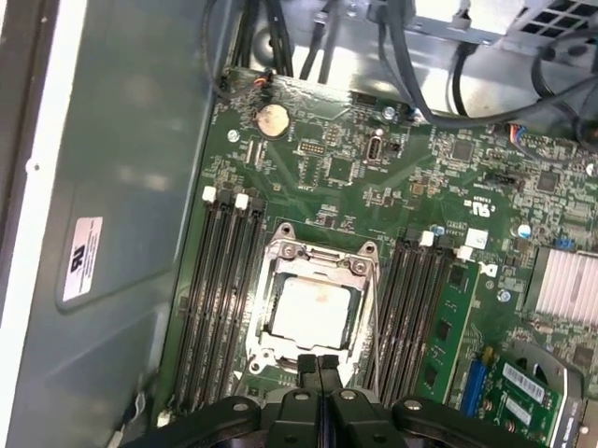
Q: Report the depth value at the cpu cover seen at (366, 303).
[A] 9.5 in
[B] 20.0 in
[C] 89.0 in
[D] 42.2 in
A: [A] 9.5 in
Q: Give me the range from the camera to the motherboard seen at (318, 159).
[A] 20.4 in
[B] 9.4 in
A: [B] 9.4 in
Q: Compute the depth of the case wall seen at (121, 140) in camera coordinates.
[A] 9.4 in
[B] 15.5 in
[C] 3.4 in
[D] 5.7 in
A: [D] 5.7 in
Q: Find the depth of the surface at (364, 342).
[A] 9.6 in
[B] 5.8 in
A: [A] 9.6 in
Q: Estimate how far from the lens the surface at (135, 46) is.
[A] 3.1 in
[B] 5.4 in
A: [B] 5.4 in
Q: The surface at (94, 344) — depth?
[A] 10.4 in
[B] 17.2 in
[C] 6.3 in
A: [C] 6.3 in
